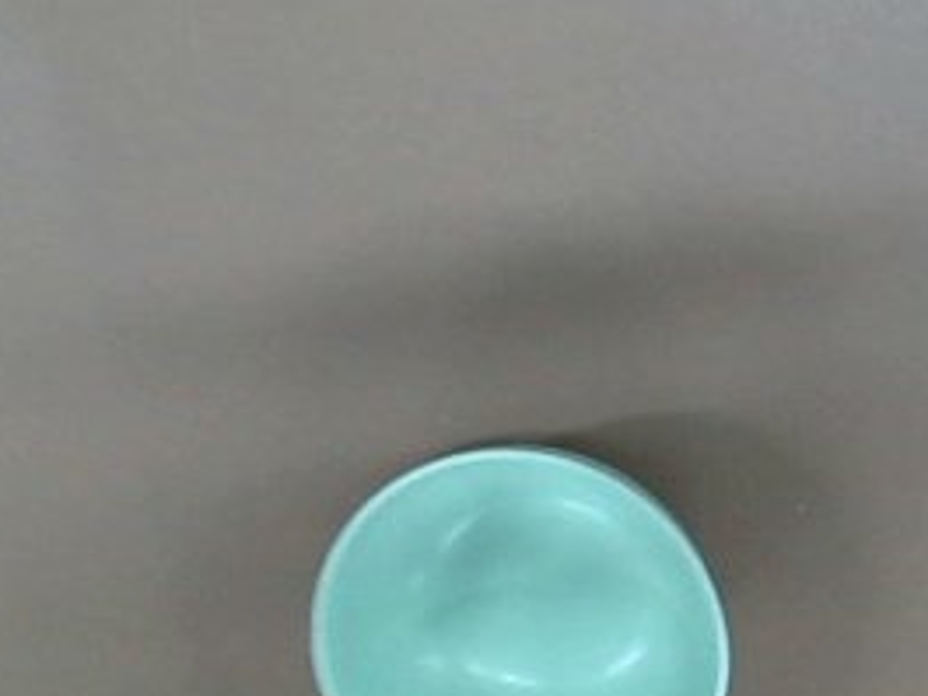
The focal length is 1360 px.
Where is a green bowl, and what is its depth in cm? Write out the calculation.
Location: (516, 617)
Edge pixels: (313, 647), (726, 647)
Span in the image = 726 − 313 = 413 px
Physical span ≈ 13.4 cm
Depth = focal length × physical span ÷ span in the image = 1360 × 13.4 ÷ 413 = 44.1 cm
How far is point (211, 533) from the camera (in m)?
0.493
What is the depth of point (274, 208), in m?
0.466
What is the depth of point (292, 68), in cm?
45.5
